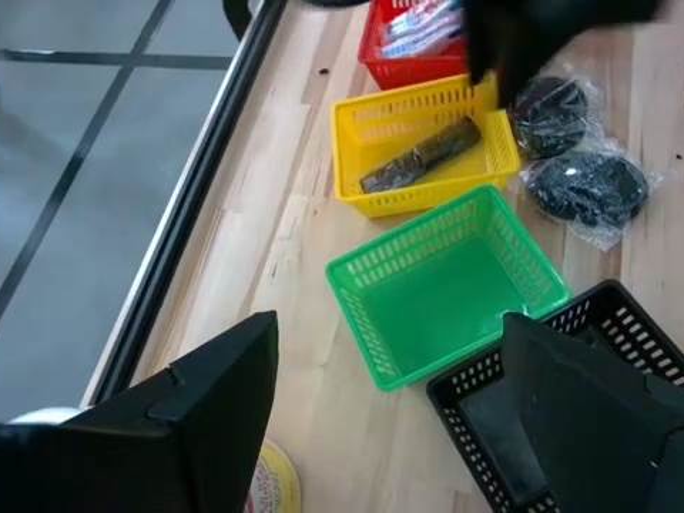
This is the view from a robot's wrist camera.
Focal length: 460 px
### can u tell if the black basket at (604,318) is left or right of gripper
Right

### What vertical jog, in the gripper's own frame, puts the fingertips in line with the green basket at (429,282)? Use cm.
Down 10.0 cm

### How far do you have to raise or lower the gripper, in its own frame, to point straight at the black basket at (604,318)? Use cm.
Down 10.3 cm

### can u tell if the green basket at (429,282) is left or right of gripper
Right

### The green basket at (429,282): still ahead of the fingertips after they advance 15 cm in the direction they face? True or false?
True

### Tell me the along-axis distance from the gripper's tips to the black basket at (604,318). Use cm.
21.5 cm

